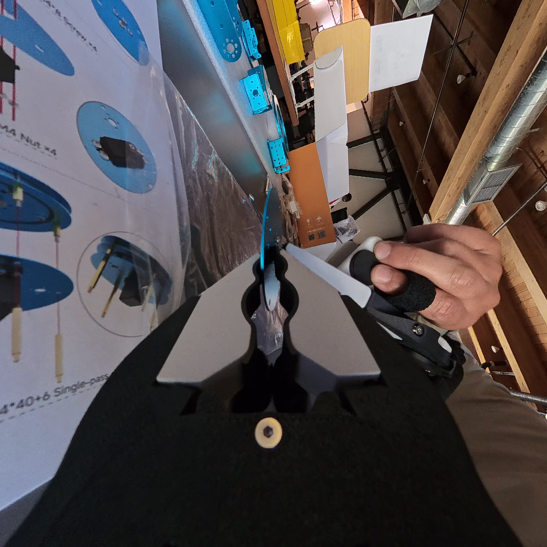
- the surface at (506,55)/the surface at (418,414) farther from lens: surface at (506,55)
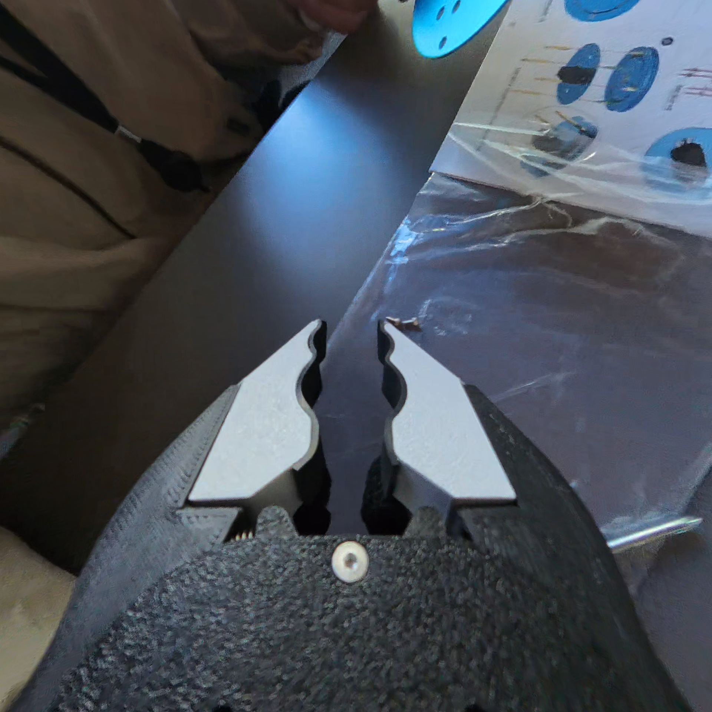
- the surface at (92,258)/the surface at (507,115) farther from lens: surface at (92,258)
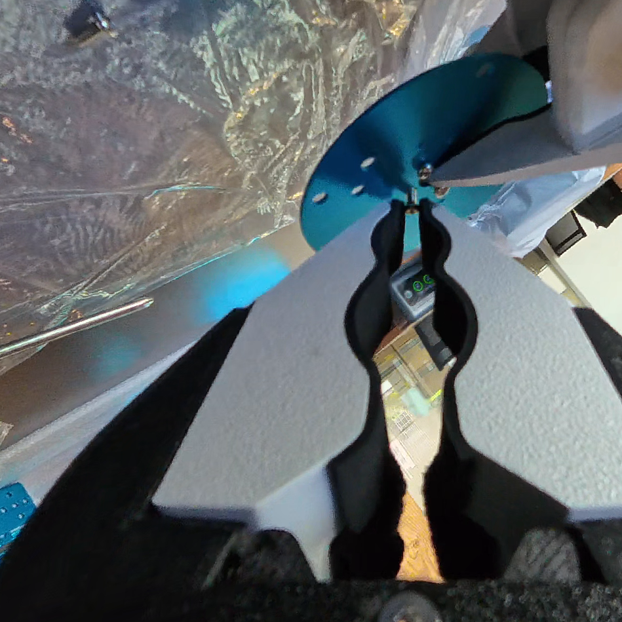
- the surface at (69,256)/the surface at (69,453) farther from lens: surface at (69,453)
